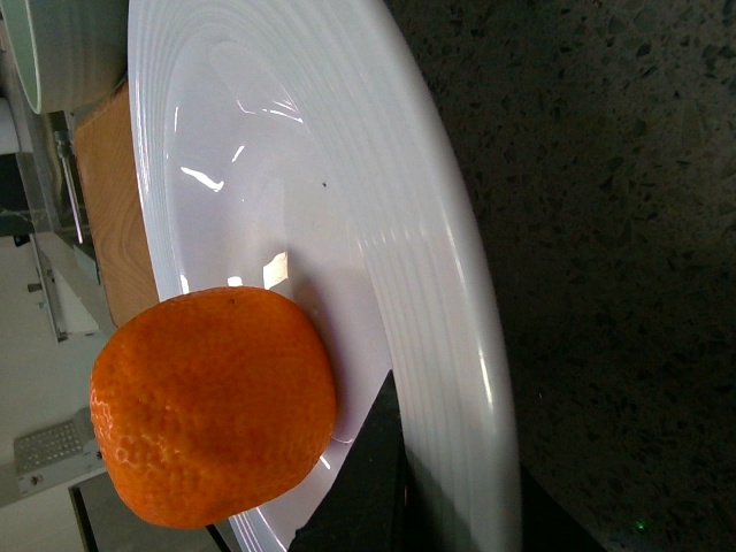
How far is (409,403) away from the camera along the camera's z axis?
7.1cm

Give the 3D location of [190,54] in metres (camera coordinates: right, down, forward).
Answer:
(-0.051, -0.065, 0.130)

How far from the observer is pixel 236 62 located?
0.383 ft

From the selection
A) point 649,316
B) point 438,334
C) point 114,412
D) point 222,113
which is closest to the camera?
point 438,334

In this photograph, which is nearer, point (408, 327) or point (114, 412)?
point (408, 327)

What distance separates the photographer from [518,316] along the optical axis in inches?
4.19

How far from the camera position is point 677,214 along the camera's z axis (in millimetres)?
78

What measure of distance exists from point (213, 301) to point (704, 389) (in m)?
0.12

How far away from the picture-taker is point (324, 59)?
2.63 inches

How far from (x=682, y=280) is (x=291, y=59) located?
3.02 inches

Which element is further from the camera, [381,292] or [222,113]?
[222,113]

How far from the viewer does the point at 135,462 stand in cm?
10.7

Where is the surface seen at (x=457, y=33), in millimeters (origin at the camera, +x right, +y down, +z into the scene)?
(20, -56, 103)

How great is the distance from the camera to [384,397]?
89 mm

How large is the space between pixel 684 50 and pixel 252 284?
150 millimetres

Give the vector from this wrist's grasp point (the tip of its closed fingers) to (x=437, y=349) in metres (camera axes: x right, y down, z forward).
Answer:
(0.002, -0.013, -0.038)

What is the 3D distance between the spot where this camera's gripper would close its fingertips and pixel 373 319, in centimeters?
2.7

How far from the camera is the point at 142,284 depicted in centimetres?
36.9

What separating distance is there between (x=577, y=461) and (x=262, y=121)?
12.2 centimetres

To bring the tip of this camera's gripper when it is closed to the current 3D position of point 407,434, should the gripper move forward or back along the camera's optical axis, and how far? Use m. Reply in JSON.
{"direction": "back", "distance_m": 0.027}

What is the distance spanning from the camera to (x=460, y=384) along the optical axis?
6.0cm

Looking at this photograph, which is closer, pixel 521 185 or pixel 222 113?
pixel 521 185

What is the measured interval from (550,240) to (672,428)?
0.139ft

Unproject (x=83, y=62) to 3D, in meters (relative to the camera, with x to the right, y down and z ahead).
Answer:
(-0.156, -0.120, 0.249)

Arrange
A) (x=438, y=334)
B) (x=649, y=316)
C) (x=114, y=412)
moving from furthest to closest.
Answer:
(x=114, y=412) → (x=649, y=316) → (x=438, y=334)

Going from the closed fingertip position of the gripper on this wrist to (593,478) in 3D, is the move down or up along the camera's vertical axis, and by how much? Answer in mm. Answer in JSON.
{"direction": "down", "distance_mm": 21}

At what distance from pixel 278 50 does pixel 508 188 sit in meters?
0.06
